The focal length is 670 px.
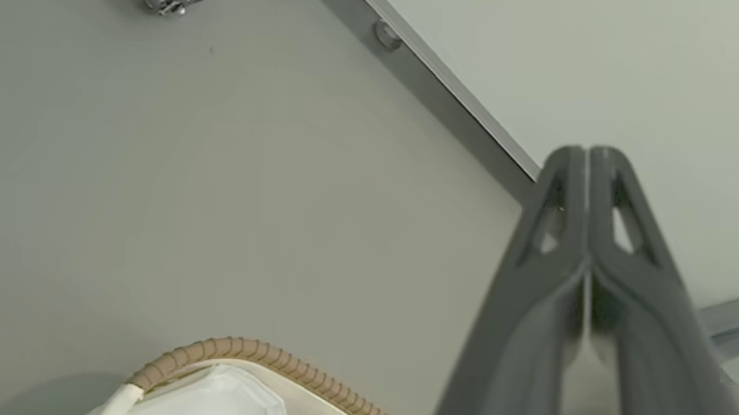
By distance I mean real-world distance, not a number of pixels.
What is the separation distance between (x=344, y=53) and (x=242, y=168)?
19.7cm

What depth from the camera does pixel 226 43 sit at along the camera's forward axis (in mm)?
663

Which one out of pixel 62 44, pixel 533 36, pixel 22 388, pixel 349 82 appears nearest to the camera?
pixel 22 388

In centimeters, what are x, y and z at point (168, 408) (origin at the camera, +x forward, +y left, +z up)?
(42.2, 10.5, -10.9)

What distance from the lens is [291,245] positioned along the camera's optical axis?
25.37 inches

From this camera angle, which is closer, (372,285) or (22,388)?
(22,388)

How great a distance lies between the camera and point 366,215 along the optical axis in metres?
0.71

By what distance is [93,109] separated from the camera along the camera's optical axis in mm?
572

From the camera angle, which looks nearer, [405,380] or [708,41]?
[708,41]

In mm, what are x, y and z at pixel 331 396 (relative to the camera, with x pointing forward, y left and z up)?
(447, 20, -115)

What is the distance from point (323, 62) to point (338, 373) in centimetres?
31.5

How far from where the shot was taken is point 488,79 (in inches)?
28.36

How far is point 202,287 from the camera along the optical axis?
1.913 ft

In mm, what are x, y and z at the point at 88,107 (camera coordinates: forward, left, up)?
(570, 205, 78)

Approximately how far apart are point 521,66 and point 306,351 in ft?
1.14

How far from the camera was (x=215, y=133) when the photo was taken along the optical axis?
629mm

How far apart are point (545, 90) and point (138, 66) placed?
383 mm

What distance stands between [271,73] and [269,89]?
19mm

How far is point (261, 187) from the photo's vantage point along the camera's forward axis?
64.2 centimetres

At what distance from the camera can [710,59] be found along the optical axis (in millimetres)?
593

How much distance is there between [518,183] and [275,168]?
366 mm

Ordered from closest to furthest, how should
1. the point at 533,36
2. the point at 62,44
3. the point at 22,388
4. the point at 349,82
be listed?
the point at 22,388, the point at 62,44, the point at 533,36, the point at 349,82

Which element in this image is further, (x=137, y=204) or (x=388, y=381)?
(x=388, y=381)
